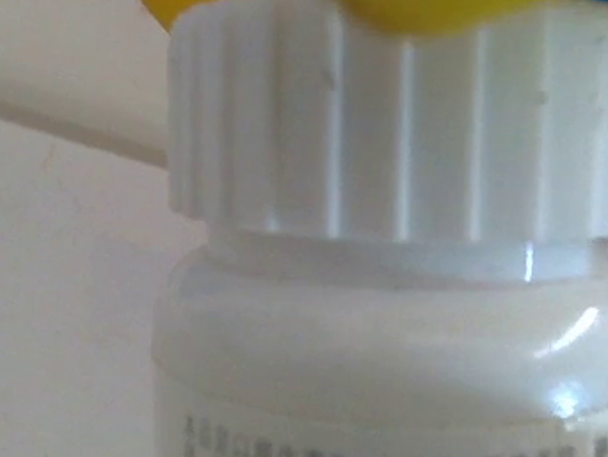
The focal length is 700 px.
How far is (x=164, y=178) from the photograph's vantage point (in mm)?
603

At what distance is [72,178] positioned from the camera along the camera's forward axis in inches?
22.14

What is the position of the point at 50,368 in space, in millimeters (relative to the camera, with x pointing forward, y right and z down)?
(381, -131, 73)

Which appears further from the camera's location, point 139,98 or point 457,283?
point 139,98

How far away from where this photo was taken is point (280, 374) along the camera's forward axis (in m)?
0.056

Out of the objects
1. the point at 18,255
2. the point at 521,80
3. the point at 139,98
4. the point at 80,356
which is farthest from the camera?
the point at 139,98

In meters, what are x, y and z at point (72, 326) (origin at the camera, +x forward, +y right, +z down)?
(0.415, -0.131, 0.056)

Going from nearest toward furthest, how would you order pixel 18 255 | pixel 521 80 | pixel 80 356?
pixel 521 80 < pixel 80 356 < pixel 18 255

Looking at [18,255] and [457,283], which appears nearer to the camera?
[457,283]

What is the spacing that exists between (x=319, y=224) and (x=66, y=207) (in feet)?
1.644

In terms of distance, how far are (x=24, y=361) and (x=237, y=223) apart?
1.174 ft

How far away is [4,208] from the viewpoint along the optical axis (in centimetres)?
50.4

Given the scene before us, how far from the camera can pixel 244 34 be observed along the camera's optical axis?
5.8cm

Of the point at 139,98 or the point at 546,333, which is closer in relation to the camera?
the point at 546,333

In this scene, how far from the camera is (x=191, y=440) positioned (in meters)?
0.062

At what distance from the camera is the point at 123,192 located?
0.564 m

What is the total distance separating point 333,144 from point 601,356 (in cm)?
2.8

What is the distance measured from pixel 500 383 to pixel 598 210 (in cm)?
1.7

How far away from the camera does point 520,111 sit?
0.053 meters

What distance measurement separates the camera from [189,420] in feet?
0.203

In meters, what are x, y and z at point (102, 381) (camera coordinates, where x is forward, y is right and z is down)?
(0.383, -0.105, 0.081)

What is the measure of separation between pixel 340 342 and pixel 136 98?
635 mm
